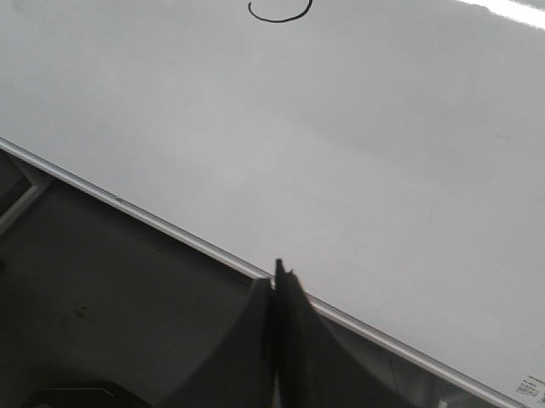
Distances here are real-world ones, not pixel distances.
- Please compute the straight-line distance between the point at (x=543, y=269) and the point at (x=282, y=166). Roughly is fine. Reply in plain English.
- About 26cm, straight-line.
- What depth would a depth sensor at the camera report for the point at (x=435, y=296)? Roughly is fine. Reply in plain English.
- The point at (x=435, y=296) sits about 43cm away.
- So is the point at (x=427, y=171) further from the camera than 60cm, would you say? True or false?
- false
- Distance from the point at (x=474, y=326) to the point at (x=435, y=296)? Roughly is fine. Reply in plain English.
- It's about 5cm.
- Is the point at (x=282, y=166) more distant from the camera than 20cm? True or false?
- true
